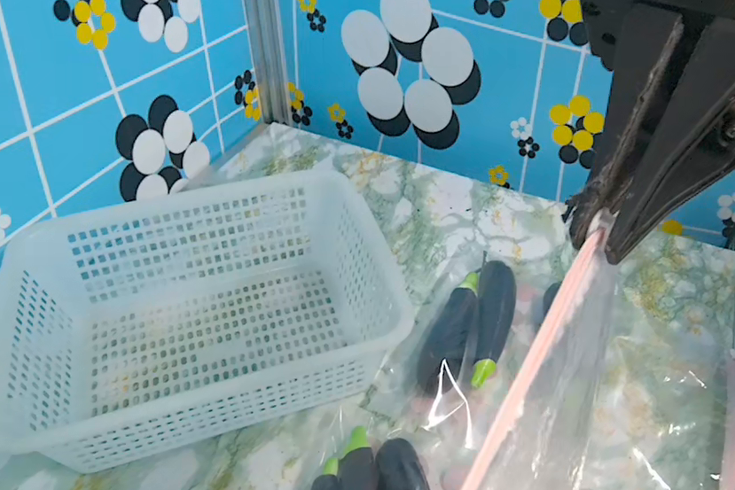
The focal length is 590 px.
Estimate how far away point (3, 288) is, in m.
0.54
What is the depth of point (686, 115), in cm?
20.0
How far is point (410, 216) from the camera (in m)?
0.81
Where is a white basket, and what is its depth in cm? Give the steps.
Pixel: (191, 314)
Endpoints: (145, 202), (214, 434)
Span in pixels = √((214 - 145)² + (434 - 202)²) = 242 px
True span ≈ 25.3 cm
Depth = focal length × true span / span in pixels = 590 × 25.3 / 242 = 61.7 cm
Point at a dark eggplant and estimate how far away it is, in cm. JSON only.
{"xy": [493, 325], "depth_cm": 63.4}
